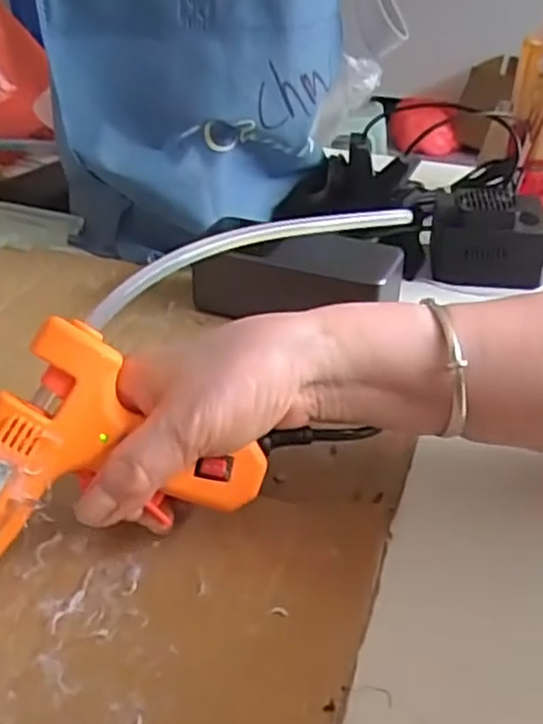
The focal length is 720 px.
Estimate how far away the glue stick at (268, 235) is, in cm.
35.2
